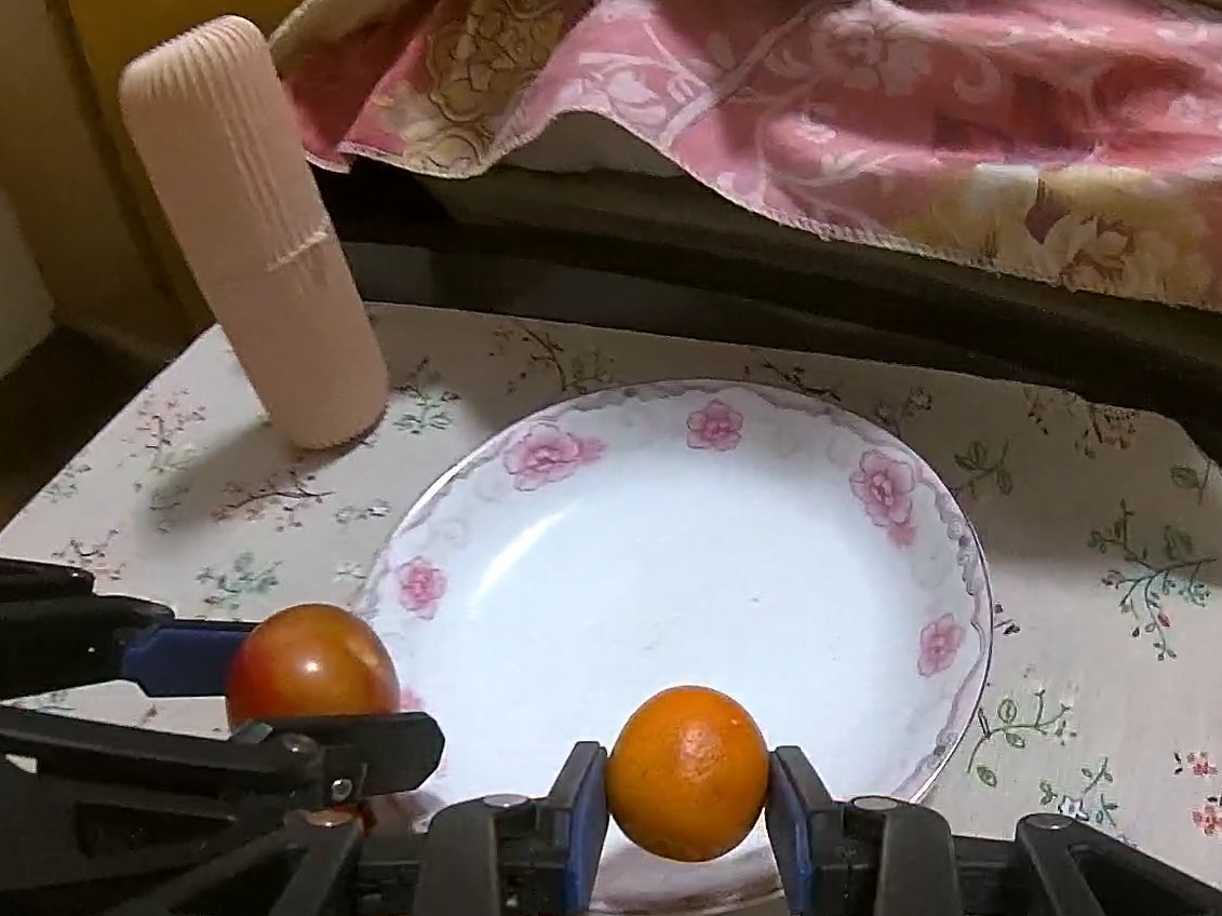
Find the true width of the small orange located at (689, 775). Give it in millimetres. Leave out the unit. Answer: 27
how far away is the ribbed beige cylinder located at (210, 122) from the camera in this shot
Give it in millimetres. Leave out the unit. Answer: 204
what depth is the small red tomato located at (311, 658) at
Give it in millimetres. Leave out the unit. Answer: 164
